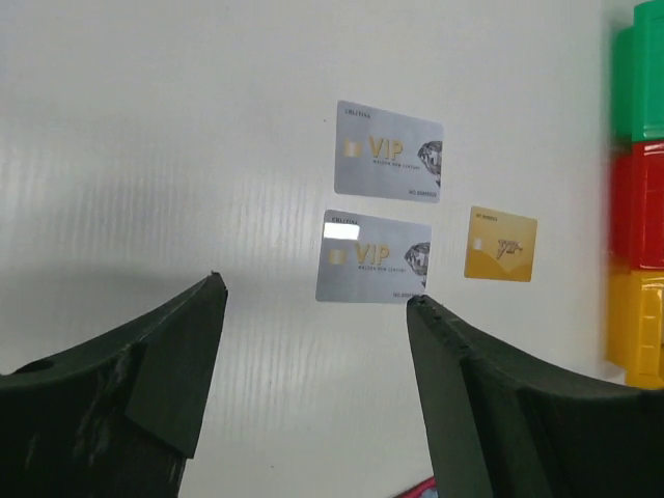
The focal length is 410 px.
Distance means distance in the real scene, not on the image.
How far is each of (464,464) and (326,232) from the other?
0.157 meters

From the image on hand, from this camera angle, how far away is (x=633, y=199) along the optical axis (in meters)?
0.384

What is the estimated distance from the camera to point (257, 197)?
0.682 ft

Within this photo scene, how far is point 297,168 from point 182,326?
128 mm

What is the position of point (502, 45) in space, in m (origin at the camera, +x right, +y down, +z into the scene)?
(0.126, -0.157, 0.302)

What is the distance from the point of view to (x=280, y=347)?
222 mm

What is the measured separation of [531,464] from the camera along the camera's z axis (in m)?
0.062

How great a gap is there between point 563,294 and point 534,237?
76 mm

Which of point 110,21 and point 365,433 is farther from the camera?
point 365,433

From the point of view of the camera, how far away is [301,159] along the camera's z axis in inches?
8.64

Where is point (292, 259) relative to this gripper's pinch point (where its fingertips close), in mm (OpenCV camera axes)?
(-17, -16, 72)

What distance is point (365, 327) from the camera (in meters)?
0.252

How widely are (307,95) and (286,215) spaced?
0.065 m

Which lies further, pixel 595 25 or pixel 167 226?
pixel 595 25

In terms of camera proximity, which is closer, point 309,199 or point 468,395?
point 468,395

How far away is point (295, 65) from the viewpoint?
21.3 cm

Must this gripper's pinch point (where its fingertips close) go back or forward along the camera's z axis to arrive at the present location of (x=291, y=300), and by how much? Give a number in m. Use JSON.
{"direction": "forward", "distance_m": 0.074}

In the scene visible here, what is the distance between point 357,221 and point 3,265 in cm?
16.8

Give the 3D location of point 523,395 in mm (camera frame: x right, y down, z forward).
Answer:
(29, 22, 62)

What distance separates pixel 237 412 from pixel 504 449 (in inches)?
6.68

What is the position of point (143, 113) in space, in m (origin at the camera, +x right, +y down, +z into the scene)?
(-0.084, -0.061, 0.176)

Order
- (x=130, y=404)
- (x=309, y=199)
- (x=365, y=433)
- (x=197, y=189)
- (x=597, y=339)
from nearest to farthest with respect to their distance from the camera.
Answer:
(x=130, y=404)
(x=197, y=189)
(x=309, y=199)
(x=365, y=433)
(x=597, y=339)

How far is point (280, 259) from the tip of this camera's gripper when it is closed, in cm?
7.4

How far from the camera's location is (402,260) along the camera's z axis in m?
0.264

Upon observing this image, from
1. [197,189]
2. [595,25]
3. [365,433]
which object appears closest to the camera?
[197,189]

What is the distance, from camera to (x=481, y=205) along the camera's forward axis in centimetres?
30.3

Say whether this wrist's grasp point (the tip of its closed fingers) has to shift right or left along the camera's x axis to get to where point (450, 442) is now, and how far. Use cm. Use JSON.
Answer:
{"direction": "right", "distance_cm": 3.5}
